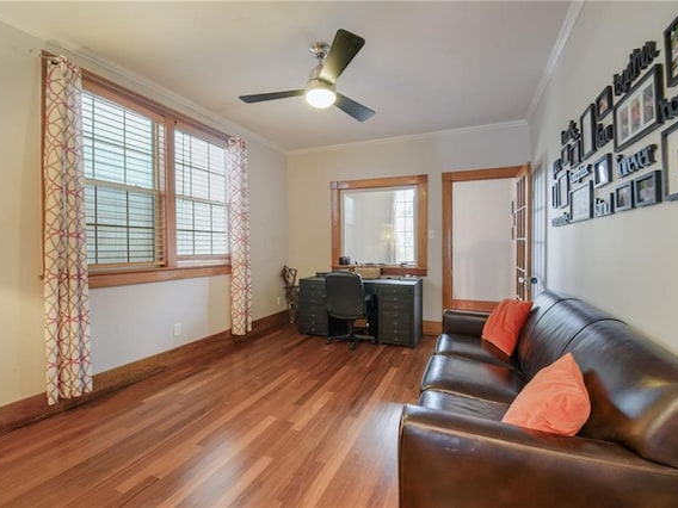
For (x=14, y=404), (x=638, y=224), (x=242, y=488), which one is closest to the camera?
(x=638, y=224)

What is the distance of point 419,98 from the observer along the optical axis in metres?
3.18

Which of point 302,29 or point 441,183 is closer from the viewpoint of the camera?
point 302,29

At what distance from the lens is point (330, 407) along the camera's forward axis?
2.33 metres

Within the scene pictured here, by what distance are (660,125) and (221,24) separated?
2.44 m

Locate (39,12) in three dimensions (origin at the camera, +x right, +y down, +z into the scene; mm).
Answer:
(-1904, -1543, 2057)

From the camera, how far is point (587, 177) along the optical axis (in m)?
1.81

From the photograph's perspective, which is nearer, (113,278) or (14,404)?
(14,404)

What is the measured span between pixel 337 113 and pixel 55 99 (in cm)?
240

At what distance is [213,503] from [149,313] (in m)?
1.97

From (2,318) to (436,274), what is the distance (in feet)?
13.4

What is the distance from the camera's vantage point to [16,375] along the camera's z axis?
213 cm

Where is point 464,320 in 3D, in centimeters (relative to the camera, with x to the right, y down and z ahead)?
(104, 55, 258)

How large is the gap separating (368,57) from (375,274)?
270 centimetres

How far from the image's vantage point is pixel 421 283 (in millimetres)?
4181

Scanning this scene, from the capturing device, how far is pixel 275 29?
2159 millimetres

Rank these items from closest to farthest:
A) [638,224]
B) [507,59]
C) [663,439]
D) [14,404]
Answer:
[663,439] → [638,224] → [14,404] → [507,59]

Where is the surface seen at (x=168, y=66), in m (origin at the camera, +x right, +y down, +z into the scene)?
(-1.41, -1.56, 2.65)

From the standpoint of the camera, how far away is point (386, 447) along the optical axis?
185 centimetres

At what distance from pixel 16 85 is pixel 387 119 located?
318 cm

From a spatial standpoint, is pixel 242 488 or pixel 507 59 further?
pixel 507 59

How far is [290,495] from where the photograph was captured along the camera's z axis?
150 cm

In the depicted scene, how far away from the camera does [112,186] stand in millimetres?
2695
